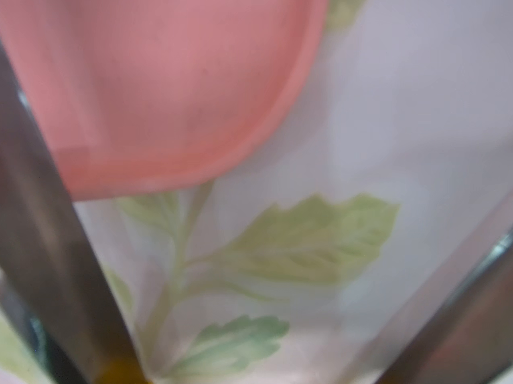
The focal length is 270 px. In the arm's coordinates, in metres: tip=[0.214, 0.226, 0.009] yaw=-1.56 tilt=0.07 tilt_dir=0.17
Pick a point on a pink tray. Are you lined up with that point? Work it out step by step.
Pink tray: at (163, 54)
Where the gripper would land: (271, 365)
Offset right in the picture ~ -0.024 m
Offset up in the picture ~ 0.089 m
Picture right, in the arm's axes = (cos(yaw), sin(yaw)) = (cos(-1.56), sin(-1.56)) = (0.011, -1.000)
Picture up, in the arm's axes = (-sin(yaw), cos(yaw)) = (1.000, 0.011)
Move = offset right * picture right + offset up * picture up = -0.024 * (0.011, -1.000) + 0.089 * (1.000, 0.011) = (0.089, 0.025) m
New position = tip + move = (0.214, 0.226) + (0.089, 0.025) = (0.303, 0.251) m
Distance to move = sqrt(0.089**2 + 0.025**2) = 0.092 m
Lined up (within 0.02 m)? 0.092 >= 0.02, so no
